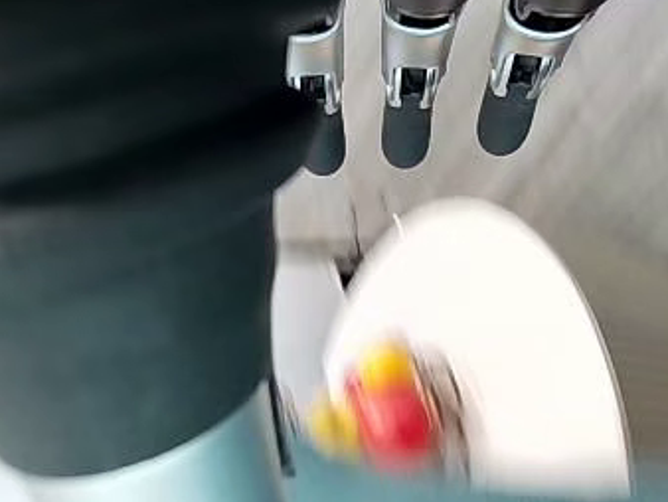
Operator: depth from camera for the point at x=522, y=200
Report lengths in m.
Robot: 0.923
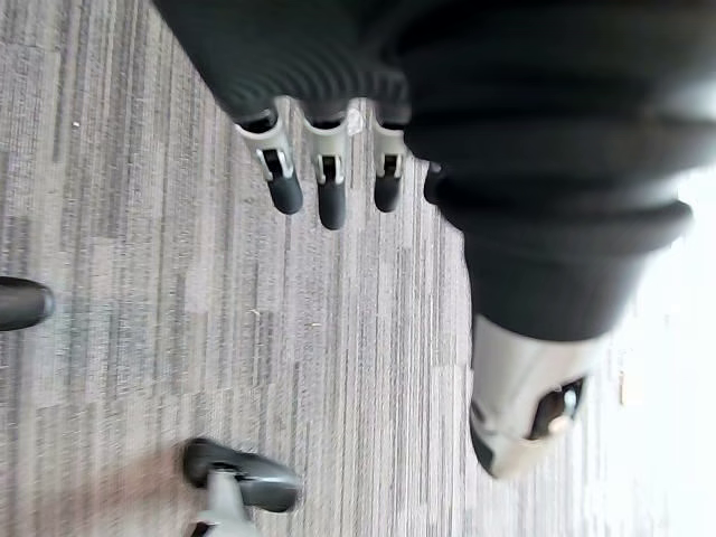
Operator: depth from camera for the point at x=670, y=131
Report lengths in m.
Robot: 0.050
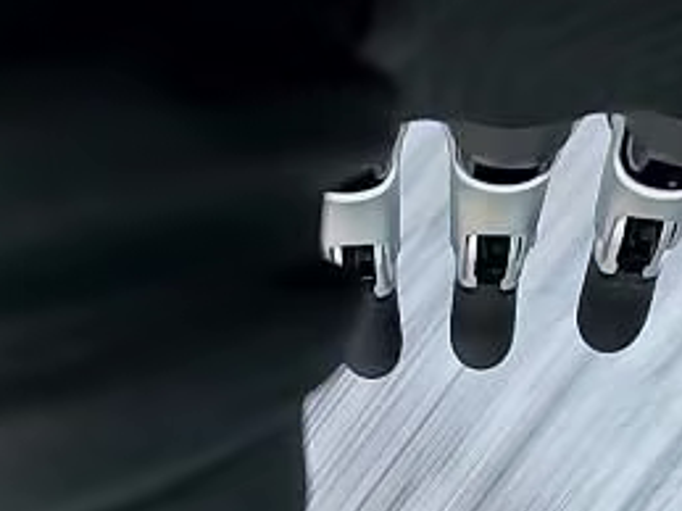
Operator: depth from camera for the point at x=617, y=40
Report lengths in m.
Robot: 0.076
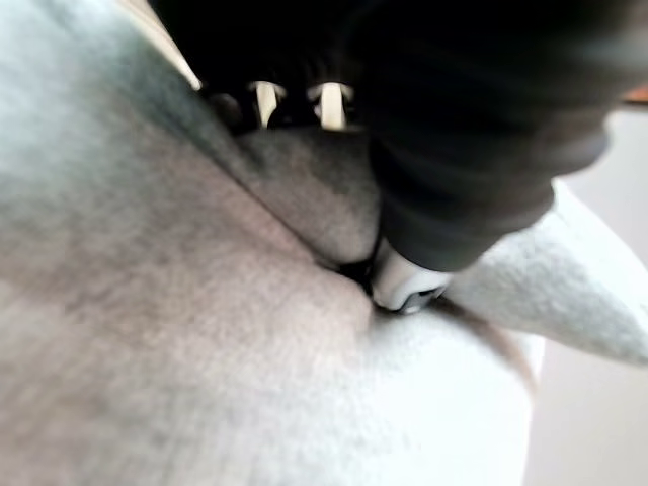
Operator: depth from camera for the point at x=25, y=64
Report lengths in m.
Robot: 0.068
